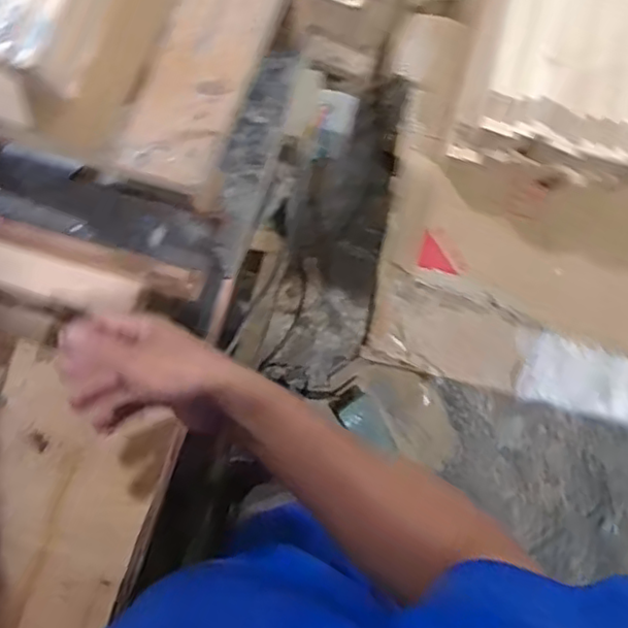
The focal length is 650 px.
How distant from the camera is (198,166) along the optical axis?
1.849 ft

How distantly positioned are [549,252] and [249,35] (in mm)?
492

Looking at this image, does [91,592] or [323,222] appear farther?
[323,222]

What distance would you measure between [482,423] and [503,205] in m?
0.742

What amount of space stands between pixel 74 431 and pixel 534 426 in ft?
3.675

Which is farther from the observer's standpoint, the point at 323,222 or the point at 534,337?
the point at 323,222

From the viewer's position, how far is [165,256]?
61.0cm

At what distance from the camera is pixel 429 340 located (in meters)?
0.839

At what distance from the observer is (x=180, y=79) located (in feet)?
1.882

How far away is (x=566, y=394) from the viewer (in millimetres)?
826

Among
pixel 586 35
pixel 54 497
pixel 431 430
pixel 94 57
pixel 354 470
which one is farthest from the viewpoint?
pixel 431 430

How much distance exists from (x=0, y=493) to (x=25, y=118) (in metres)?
0.348

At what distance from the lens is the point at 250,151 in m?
0.772

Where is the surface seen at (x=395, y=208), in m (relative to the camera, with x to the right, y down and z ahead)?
(0.110, -0.144, 0.874)

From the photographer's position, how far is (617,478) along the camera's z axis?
4.926ft

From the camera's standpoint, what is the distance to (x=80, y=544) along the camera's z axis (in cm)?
62.2

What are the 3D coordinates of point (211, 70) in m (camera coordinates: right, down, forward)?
(-0.096, -0.229, 0.588)

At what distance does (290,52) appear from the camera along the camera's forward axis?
800 millimetres

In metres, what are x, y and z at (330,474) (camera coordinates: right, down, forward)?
(0.011, 0.112, 0.478)

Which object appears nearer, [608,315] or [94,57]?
[94,57]

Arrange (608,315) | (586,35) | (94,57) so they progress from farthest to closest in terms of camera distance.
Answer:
1. (608,315)
2. (586,35)
3. (94,57)

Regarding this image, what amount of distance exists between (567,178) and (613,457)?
90.2 cm

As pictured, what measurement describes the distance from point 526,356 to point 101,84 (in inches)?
23.17
